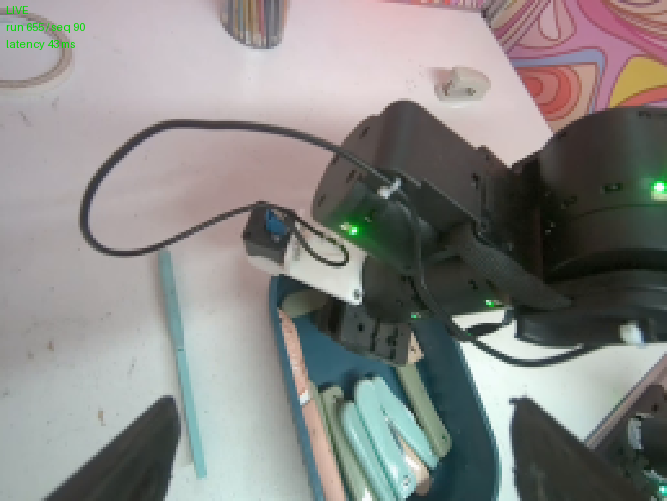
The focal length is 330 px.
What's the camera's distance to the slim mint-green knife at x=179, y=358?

Measured from the camera, the slim mint-green knife at x=179, y=358 is 0.279 meters away.

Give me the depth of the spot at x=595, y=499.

The spot at x=595, y=499 has a depth from the camera of 0.065 meters.

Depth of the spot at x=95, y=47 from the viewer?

The spot at x=95, y=47 sits 0.346 meters from the camera.

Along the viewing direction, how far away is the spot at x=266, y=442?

The spot at x=266, y=442 is at a depth of 0.291 meters.

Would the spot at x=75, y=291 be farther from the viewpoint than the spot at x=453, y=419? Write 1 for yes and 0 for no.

0

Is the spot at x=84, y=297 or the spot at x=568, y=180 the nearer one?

Comparing the spot at x=84, y=297 with the spot at x=568, y=180, the nearer to the camera is the spot at x=568, y=180.

